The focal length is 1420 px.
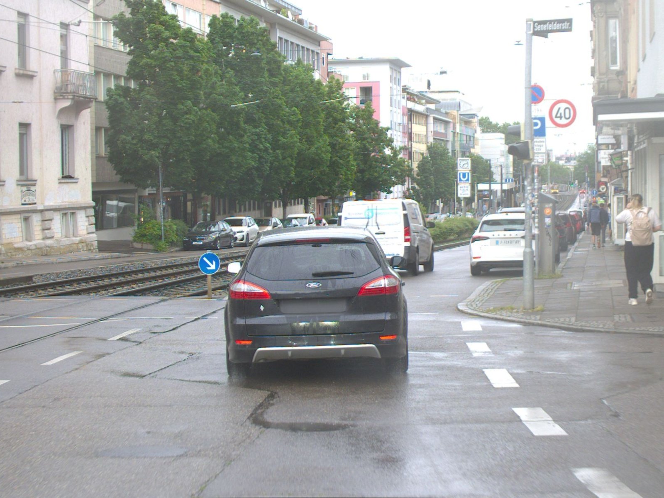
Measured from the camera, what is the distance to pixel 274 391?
13.2 m

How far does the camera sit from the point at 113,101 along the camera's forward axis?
74.1m

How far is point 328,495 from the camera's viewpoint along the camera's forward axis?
815cm

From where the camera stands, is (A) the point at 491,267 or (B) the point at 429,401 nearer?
(B) the point at 429,401

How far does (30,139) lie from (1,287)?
25.5 meters

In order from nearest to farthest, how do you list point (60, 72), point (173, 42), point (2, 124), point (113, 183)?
point (2, 124) → point (60, 72) → point (173, 42) → point (113, 183)

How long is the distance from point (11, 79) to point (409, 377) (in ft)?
140

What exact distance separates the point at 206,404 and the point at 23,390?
90.5 inches

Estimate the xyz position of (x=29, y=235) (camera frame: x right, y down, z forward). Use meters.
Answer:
(-11.73, -0.54, 54.98)

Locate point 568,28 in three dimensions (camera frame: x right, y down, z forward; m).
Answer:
(3.40, -3.15, 20.49)

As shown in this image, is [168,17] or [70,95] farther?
[168,17]

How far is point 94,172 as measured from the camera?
61.7m

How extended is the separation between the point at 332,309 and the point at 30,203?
43734mm

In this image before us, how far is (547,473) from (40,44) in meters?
50.1

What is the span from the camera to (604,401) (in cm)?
1207

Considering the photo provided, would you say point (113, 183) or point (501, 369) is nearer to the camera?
point (501, 369)

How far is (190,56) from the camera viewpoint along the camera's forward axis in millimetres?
69998

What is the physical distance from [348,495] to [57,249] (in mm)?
50361

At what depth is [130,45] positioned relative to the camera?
7759 centimetres

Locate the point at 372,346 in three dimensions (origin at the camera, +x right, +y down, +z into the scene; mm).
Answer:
(371, 893, 13107)

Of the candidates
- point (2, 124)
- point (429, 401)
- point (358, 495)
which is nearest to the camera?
point (358, 495)

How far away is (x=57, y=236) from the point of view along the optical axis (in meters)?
57.5

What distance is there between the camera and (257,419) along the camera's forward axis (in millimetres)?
11386
